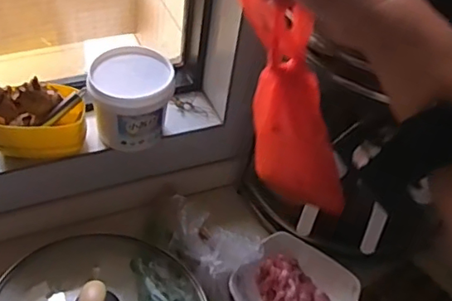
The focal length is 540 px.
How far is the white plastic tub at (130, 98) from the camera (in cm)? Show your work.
Endpoints: (130, 45), (130, 151)
True span ≈ 16.6 cm
Span in pixels = 151 - 45 = 106 px
Depth = focal length · true span / span in pixels = 540 · 16.6 / 106 = 84.6 cm
